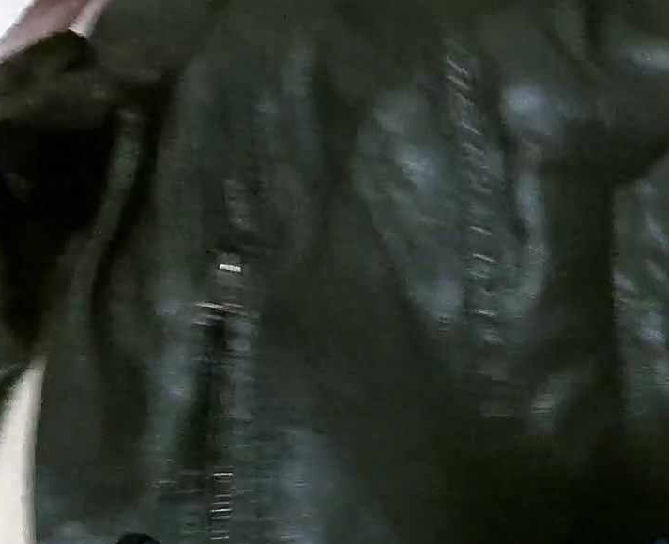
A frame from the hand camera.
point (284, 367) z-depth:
0.163 m
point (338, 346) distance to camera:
0.159 m
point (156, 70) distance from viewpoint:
0.221 m
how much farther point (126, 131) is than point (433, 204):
0.055 m
